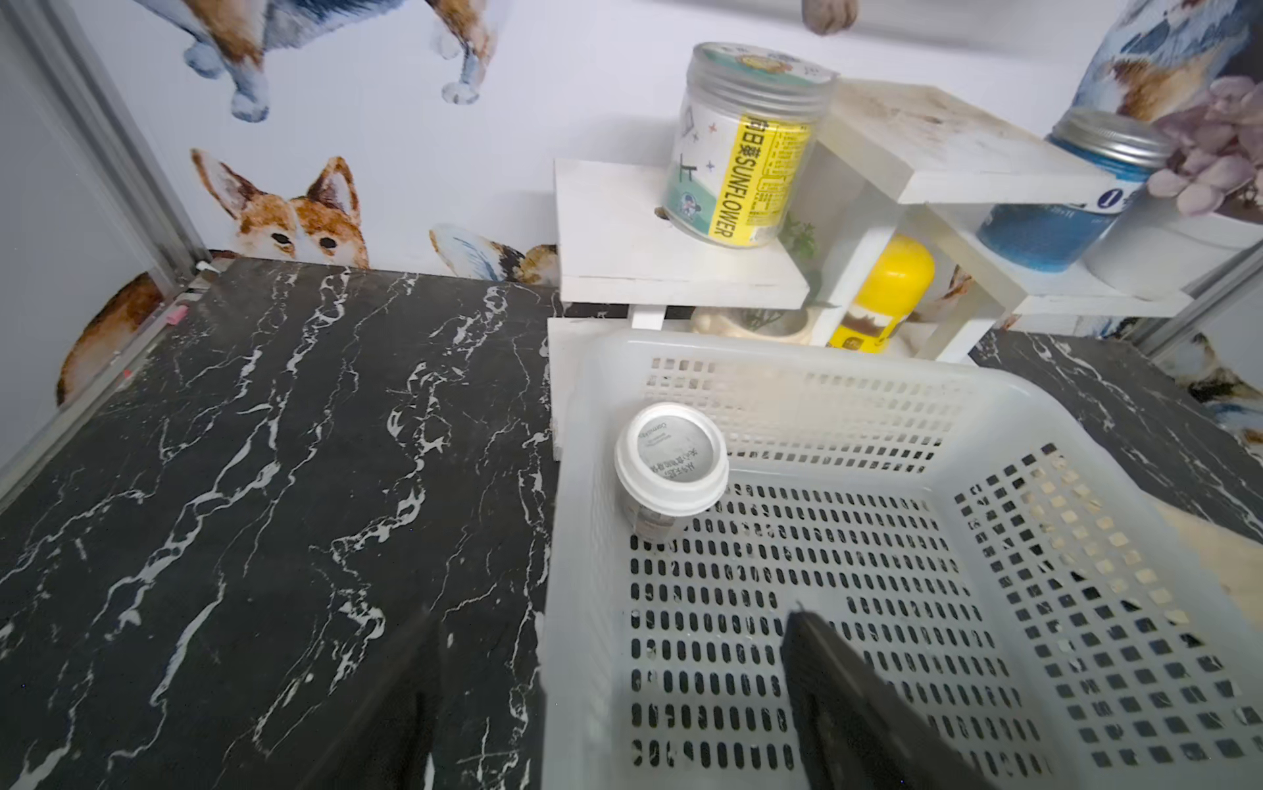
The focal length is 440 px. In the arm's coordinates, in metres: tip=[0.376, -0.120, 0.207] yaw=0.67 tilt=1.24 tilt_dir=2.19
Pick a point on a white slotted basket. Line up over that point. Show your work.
White slotted basket: at (927, 508)
Where the gripper would land: (579, 723)
Gap right in the picture ~ 0.287 m
Gap up in the picture ~ 0.154 m
Picture right, in the arm's axes = (cos(yaw), sin(yaw)) = (cos(0.67), sin(0.67)) = (0.784, 0.621)
Picture up, in the arm's axes = (-sin(yaw), cos(yaw)) = (-0.621, 0.784)
Move = gap right * picture right + gap up * picture up = 0.287 * (0.784, 0.621) + 0.154 * (-0.621, 0.784) = (0.129, 0.299) m
Goal = tip + move = (0.376, -0.120) + (0.129, 0.299) = (0.505, 0.179) m
Length of the move = sqrt(0.129**2 + 0.299**2) = 0.326 m
Lined up before moving (within 0.02 m)? 0.326 >= 0.02, so no
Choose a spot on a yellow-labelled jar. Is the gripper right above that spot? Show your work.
Yellow-labelled jar: at (901, 278)
Where the gripper would land: (579, 723)
Gap right in the picture ~ 0.246 m
Gap up in the picture ~ 0.280 m
Picture right, in the arm's axes = (cos(yaw), sin(yaw)) = (cos(0.67), sin(0.67)) = (0.784, 0.621)
Picture up, in the arm's axes = (-sin(yaw), cos(yaw)) = (-0.621, 0.784)
Move = gap right * picture right + gap up * picture up = 0.246 * (0.784, 0.621) + 0.280 * (-0.621, 0.784) = (0.019, 0.372) m
Goal = tip + move = (0.376, -0.120) + (0.019, 0.372) = (0.395, 0.252) m
Length of the move = sqrt(0.019**2 + 0.372**2) = 0.372 m
Lined up (within 0.02 m)? 0.372 >= 0.02, so no
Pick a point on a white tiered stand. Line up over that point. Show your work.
White tiered stand: at (941, 160)
Where the gripper would land: (579, 723)
Gap right in the picture ~ 0.165 m
Gap up in the picture ~ 0.206 m
Picture right, in the arm's axes = (cos(yaw), sin(yaw)) = (cos(0.67), sin(0.67)) = (0.784, 0.621)
Picture up, in the arm's axes = (-sin(yaw), cos(yaw)) = (-0.621, 0.784)
Move = gap right * picture right + gap up * picture up = 0.165 * (0.784, 0.621) + 0.206 * (-0.621, 0.784) = (0.001, 0.264) m
Goal = tip + move = (0.376, -0.120) + (0.001, 0.264) = (0.377, 0.144) m
Length of the move = sqrt(0.001**2 + 0.264**2) = 0.264 m
Lined up before moving (within 0.02 m)? 0.264 >= 0.02, so no
